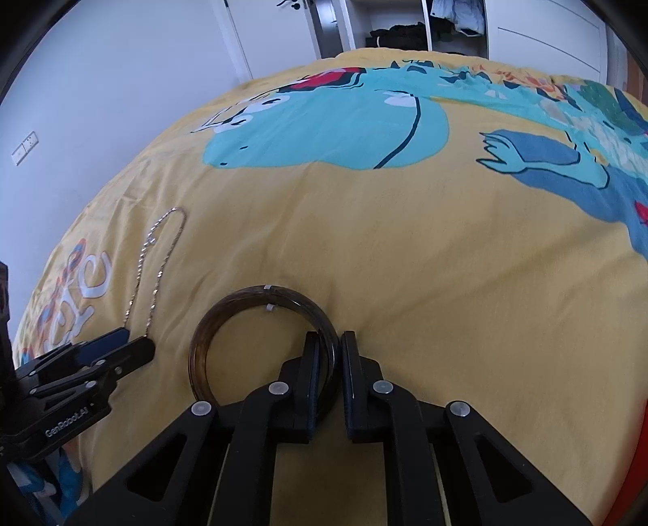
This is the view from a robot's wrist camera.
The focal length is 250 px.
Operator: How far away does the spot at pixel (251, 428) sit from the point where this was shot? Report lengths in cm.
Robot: 5.6
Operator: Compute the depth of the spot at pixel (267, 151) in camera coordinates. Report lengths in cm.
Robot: 22.4
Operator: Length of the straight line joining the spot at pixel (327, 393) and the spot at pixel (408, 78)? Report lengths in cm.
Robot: 47.0
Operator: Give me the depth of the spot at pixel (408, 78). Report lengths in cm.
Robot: 31.7
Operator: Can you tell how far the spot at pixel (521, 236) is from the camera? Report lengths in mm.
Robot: 112
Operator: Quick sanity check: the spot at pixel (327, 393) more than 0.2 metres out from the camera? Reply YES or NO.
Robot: NO
